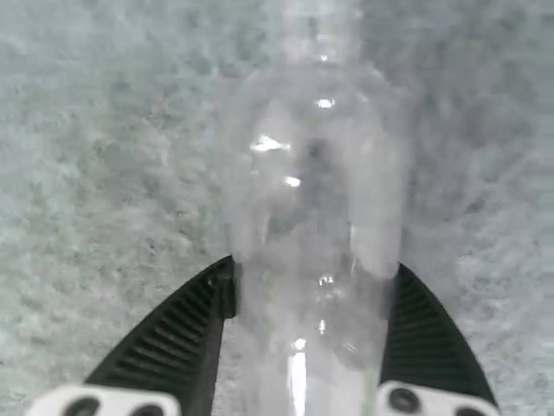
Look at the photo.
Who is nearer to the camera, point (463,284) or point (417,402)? Point (417,402).
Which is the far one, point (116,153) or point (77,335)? Point (77,335).
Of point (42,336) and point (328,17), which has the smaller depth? Point (328,17).
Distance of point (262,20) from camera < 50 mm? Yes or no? No.
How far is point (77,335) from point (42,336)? Approximately 14 mm.
